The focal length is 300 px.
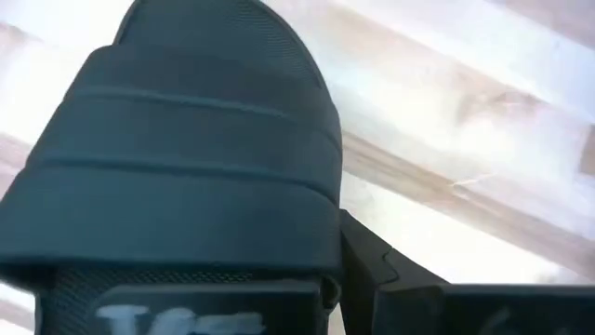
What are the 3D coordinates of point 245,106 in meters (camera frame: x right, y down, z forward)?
(-0.014, -0.016, 0.079)

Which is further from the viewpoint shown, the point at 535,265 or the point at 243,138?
the point at 535,265

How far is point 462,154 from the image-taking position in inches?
6.95

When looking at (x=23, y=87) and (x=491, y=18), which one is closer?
(x=23, y=87)

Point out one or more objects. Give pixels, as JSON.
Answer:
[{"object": "ribbed strap band", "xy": [307, 251]}]

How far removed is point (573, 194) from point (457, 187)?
0.241ft

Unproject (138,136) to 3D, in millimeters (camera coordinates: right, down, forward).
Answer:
(-37, -8, 69)

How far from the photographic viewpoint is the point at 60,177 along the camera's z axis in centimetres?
6.2

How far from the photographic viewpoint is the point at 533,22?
0.187 meters

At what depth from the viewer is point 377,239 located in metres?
0.080

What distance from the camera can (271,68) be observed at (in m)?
0.088

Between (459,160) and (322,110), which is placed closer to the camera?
(322,110)

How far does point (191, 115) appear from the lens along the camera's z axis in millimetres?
74

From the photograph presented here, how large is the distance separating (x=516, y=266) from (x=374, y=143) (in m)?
0.110

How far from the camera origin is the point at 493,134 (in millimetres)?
179

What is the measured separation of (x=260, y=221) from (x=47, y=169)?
0.046 metres

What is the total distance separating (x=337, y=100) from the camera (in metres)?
0.172

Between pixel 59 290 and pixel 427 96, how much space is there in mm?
183
